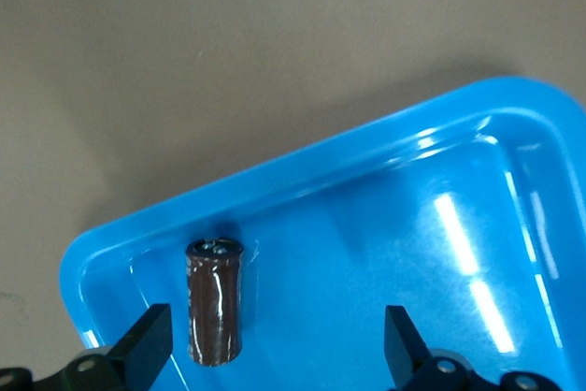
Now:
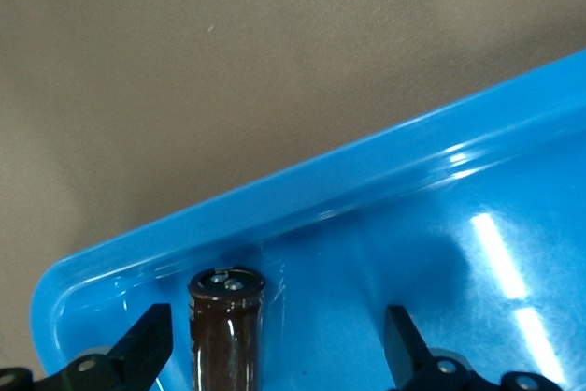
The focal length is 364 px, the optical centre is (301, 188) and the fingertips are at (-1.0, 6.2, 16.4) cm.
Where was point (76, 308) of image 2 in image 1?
[93, 271]
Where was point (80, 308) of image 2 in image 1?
[97, 271]
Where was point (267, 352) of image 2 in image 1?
[245, 302]
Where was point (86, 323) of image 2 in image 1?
[102, 282]
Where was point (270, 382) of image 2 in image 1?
[247, 325]
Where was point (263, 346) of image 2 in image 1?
[241, 297]
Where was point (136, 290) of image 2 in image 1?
[142, 256]
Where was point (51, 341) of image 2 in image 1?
[77, 295]
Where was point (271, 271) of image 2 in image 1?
[248, 241]
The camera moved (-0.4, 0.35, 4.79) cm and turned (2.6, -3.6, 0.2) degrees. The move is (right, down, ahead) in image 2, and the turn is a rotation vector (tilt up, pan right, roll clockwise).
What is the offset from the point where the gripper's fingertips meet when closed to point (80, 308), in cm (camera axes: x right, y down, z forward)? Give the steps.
Match in image 1: (97, 271)
Lens distortion: small
With the camera's turn undone = (97, 271) rotated by (-2.6, 3.6, -0.2) degrees = (124, 286)
Parallax in x = 124 − 80 = 44 px
Pixels from centre = 124 − 301 = -177 px
Depth = (focal length × move right − pixels from centre × move ahead) / parallax = (364 × (-0.4) − (-177) × 4.79) / 44 = (-145.6 − (-847.83)) / 44 = 702.23 / 44 = 16.0 cm
Right of the camera = (x − centre x) × depth / focal length = (80 − 301) × 16.0 / 364 = -9.7 cm
Down from the camera = (y − centre y) × depth / focal length = (308 − 188) × 16.0 / 364 = 5.3 cm
Offset = (right, down, depth) − fingertips = (-9.7, 5.3, 16.0) − (-1.0, 6.2, 16.4) = (-8.7, -0.9, -0.4) cm
Would the fingertips close on that exact spot? no
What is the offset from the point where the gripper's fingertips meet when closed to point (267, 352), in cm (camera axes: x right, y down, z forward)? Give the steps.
Match in image 1: (245, 302)
Lens distortion: small
With the camera's turn undone = (245, 302) rotated by (-2.6, 3.6, -0.2) degrees = (268, 320)
Parallax in y = 320 − 352 = -32 px
Pixels from centre = 320 − 188 = 132 px
Depth = (focal length × move down − pixels from centre × move ahead) / parallax = (364 × 0.35 − 132 × 4.79) / (-32) = (127.4 − 632.28) / (-32) = -504.88 / (-32) = 15.8 cm
Right of the camera = (x − centre x) × depth / focal length = (267 − 301) × 15.8 / 364 = -1.5 cm
Down from the camera = (y − centre y) × depth / focal length = (352 − 188) × 15.8 / 364 = 7.1 cm
Offset = (right, down, depth) − fingertips = (-1.5, 7.1, 15.8) − (-1.0, 6.2, 16.4) = (-0.5, 0.9, -0.6) cm
Would the fingertips close on that exact spot? yes
